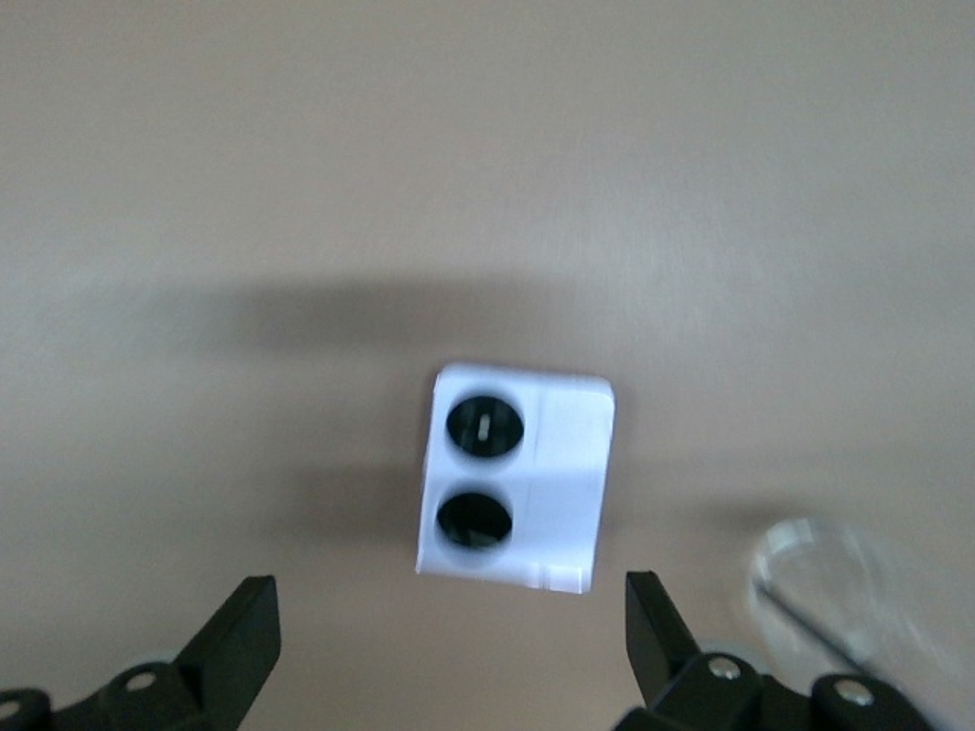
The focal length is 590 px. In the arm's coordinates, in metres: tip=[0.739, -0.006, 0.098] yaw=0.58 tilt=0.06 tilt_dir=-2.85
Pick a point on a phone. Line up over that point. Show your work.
Phone: pixel (514, 477)
Spot straight below the gripper: (474, 490)
Gap right in the image ≈ 0.017 m
Gap up in the image ≈ 0.006 m
Image right, in the arm's axes = (cos(yaw), sin(yaw)) = (cos(0.58), sin(0.58)) = (0.836, 0.548)
Image up, in the arm's axes = (-sin(yaw), cos(yaw)) = (-0.548, 0.836)
Move = gap right × image right + gap up × image up = 0.017 × (0.836, 0.548) + 0.006 × (-0.548, 0.836) = (0.011, 0.014) m
Goal = tip + move = (0.739, -0.006) + (0.011, 0.014) = (0.750, 0.008) m
Distance to move = √(0.011² + 0.014²) = 0.018 m
Lined up already (within 0.02 m)? 0.018 < 0.02, so yes
